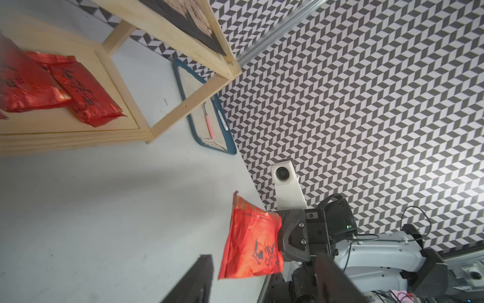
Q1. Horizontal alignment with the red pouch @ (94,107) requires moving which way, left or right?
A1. left

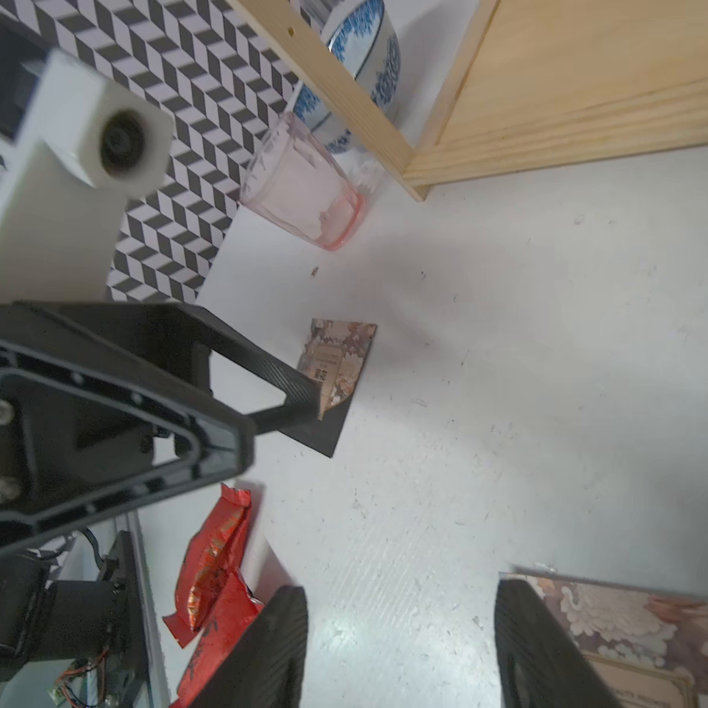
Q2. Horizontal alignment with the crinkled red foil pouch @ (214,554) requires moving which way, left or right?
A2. left

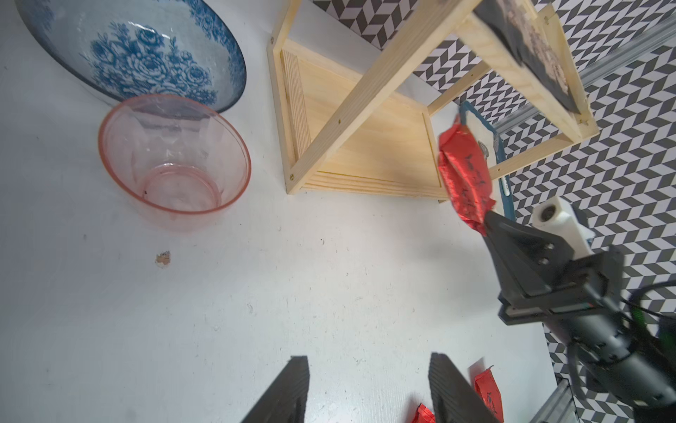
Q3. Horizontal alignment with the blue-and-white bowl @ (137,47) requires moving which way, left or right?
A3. left

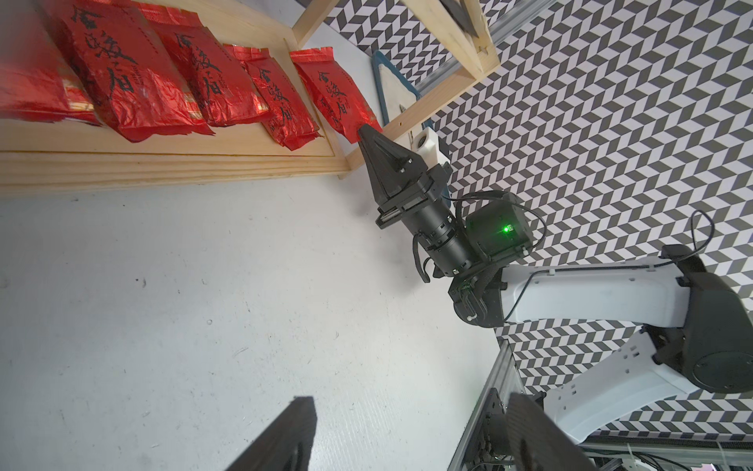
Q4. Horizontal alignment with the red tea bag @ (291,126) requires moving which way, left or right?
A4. left

